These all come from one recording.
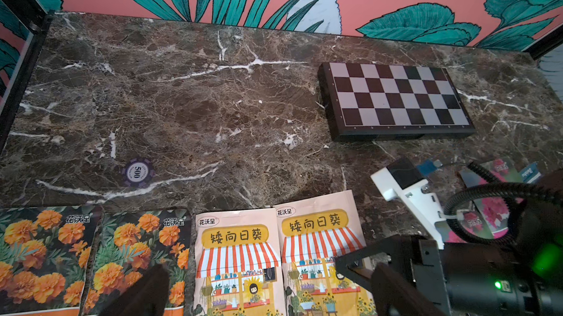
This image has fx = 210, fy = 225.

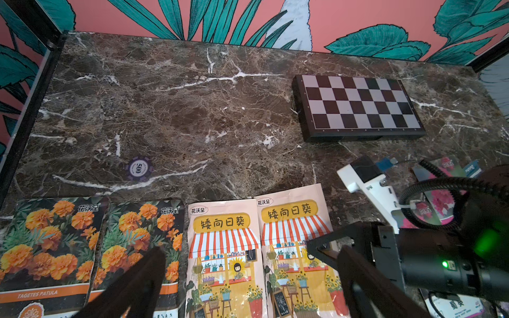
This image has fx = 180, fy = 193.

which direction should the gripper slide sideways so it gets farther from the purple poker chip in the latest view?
right
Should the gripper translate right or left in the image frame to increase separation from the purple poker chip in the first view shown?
right
